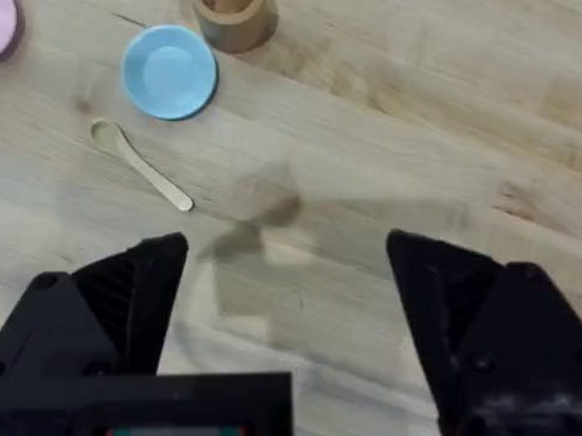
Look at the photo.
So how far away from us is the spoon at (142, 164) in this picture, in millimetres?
377
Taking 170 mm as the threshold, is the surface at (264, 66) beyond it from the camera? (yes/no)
yes
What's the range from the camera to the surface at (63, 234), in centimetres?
37.6
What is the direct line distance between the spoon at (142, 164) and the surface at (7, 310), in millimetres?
170
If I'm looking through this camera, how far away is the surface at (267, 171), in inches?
15.2
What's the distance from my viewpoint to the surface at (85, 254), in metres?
0.377
